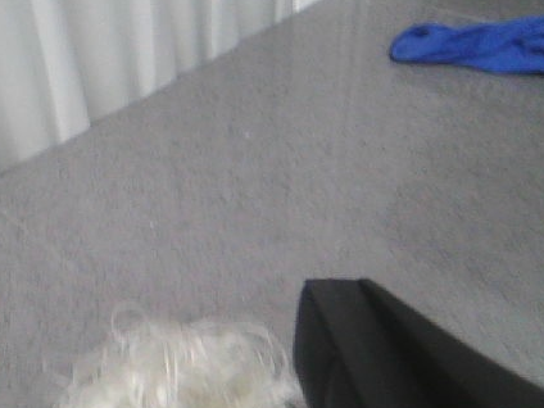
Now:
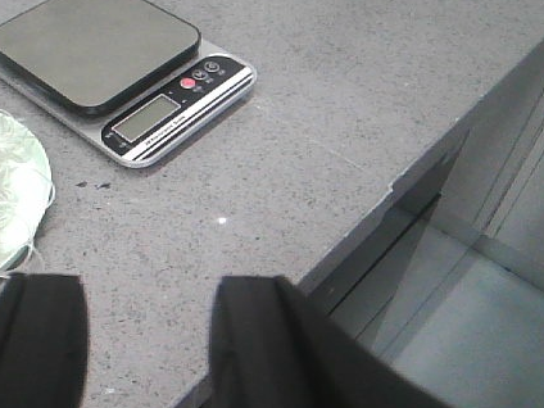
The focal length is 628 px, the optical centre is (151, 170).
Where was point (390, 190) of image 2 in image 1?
out of view
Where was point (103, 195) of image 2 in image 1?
out of view
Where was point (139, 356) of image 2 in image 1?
out of view
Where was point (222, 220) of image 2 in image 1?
out of view
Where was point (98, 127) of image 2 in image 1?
out of view
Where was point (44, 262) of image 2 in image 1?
out of view
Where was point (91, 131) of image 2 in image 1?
out of view
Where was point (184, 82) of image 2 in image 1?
out of view
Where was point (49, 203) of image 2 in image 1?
out of view
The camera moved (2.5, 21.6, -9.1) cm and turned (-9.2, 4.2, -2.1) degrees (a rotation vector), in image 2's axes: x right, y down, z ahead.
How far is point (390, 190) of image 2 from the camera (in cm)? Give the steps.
Match in image 1: out of view, so can't triangulate
Depth by eye ≈ 44.2 cm
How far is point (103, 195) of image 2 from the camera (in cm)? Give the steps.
Match in image 1: out of view, so can't triangulate
Depth by eye ≈ 44.6 cm
